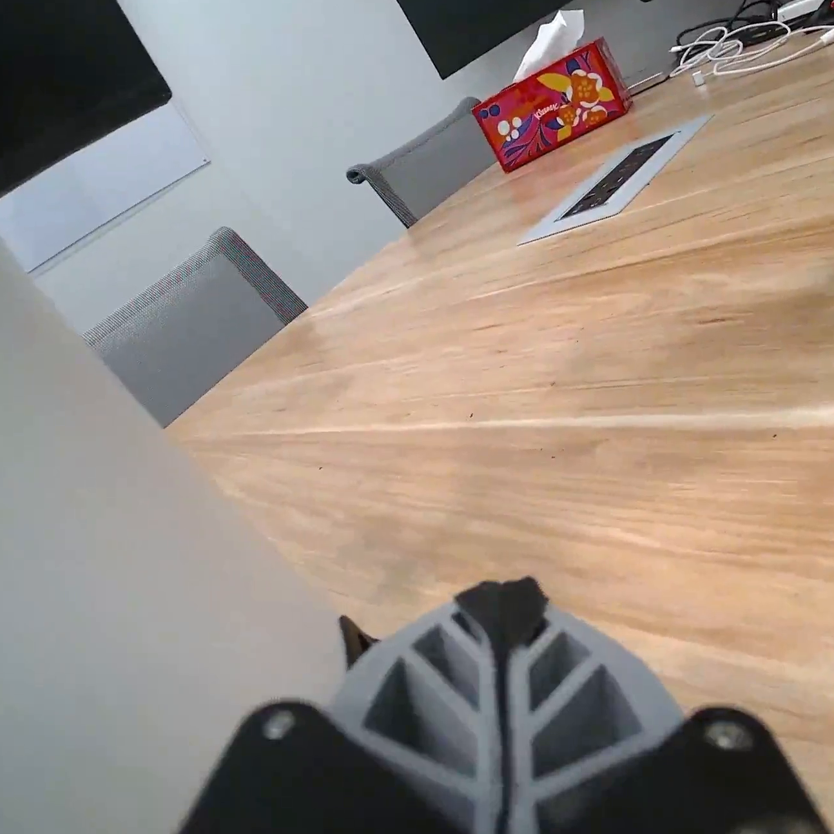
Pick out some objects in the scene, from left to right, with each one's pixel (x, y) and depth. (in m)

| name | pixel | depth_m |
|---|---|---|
| gray chair | [173, 343] | 0.954 |
| gray chair | [414, 178] | 1.233 |
| red tissue box | [575, 94] | 0.956 |
| white cable | [717, 42] | 0.945 |

